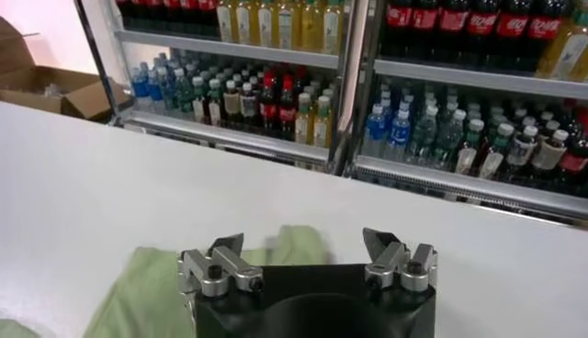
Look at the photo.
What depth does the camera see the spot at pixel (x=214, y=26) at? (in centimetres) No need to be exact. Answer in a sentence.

From the viewpoint of this photo, the spot at pixel (x=214, y=26) is 103 cm away.

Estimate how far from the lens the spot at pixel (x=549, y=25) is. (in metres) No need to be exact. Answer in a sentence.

Measured from the camera, the spot at pixel (x=549, y=25) is 0.74 m away.

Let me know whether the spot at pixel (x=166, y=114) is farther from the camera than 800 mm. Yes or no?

yes

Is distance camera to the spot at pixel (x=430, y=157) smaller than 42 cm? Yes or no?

no

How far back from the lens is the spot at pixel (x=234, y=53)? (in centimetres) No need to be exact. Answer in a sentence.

The range from the camera to the spot at pixel (x=234, y=53) is 103 cm.

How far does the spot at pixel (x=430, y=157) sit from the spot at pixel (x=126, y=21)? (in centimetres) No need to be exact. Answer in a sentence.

From the spot at pixel (x=126, y=21) to the spot at pixel (x=430, y=157) it is 121 cm.

